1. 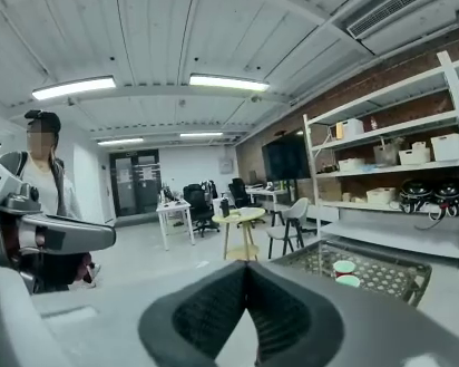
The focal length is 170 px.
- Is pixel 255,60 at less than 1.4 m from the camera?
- no
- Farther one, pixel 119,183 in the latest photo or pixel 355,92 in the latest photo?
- That's pixel 119,183 in the latest photo.
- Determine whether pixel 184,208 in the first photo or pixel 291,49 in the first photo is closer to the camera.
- Going with pixel 291,49 in the first photo.
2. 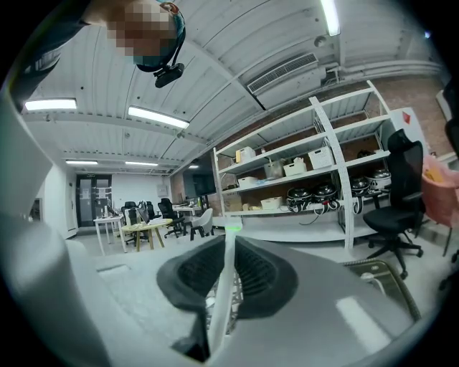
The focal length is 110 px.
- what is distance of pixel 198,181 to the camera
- Pixel 198,181 sits about 2.10 m away.
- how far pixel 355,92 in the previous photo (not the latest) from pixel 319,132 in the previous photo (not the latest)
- Close to 1.00 m.
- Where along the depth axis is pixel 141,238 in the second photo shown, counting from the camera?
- Approximately 2.35 m.
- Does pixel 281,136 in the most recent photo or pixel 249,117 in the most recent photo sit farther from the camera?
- Pixel 249,117 in the most recent photo, by depth.
